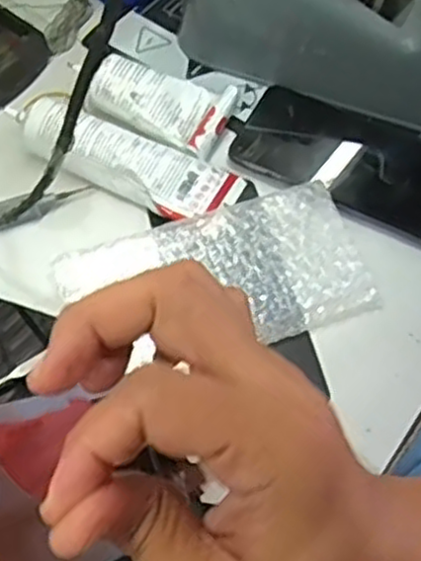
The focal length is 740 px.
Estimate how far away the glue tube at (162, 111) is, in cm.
49.4
